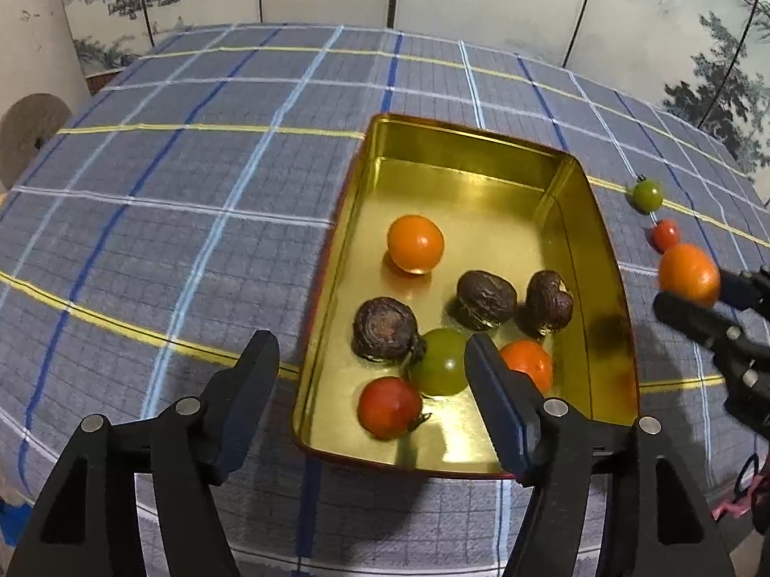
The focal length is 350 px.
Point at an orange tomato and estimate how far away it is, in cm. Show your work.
Position in the image: (414, 238)
Edges: (415, 215), (415, 273)
Size in the image = 273 - 215 = 58 px
True size ≈ 3.6 cm
Distance from the camera = focal length · true size / size in the image = 350 · 3.6 / 58 = 21.7 cm
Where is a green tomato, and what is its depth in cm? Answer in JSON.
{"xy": [439, 374], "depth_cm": 15.9}
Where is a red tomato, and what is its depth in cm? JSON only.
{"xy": [389, 410], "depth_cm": 15.1}
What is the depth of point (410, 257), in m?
0.209
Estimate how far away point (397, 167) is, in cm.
28.7
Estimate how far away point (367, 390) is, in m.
0.160
